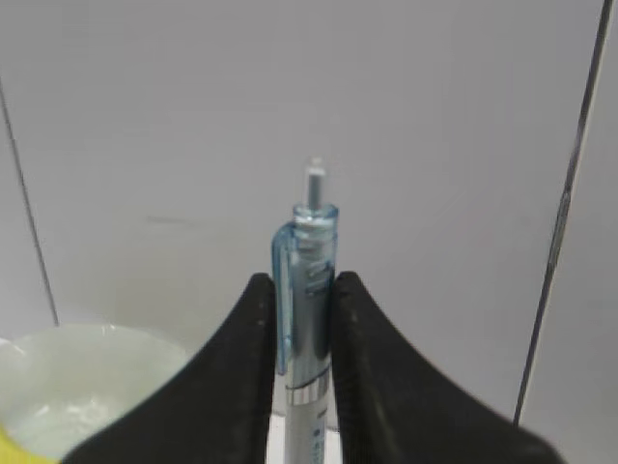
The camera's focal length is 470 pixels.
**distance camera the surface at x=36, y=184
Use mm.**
Depth: 365 millimetres.

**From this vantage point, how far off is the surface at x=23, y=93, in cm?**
The camera is 33.6 centimetres from the surface at x=23, y=93.

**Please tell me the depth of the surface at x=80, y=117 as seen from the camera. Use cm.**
It's about 32.9 centimetres away.

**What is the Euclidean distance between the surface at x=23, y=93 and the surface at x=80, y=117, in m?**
My estimate is 0.047 metres.

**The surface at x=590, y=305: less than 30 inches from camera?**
Yes.

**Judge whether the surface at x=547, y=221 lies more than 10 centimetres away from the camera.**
Yes.

